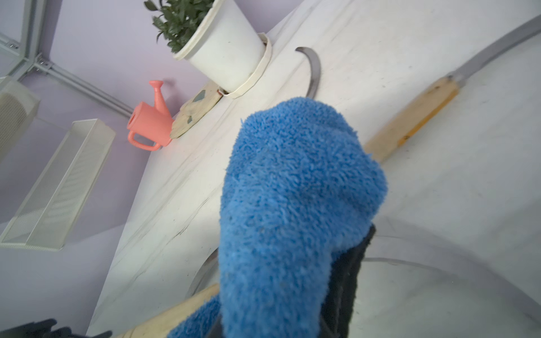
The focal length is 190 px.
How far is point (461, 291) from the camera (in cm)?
12.7
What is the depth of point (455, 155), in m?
0.156
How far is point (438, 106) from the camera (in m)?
0.166
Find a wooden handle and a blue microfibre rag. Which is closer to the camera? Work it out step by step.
Wooden handle: pixel (423, 108), depth ≈ 16.9 cm
Blue microfibre rag: pixel (305, 186), depth ≈ 6.0 cm
Compare the depths: 6.0 < 16.9
Answer: blue microfibre rag
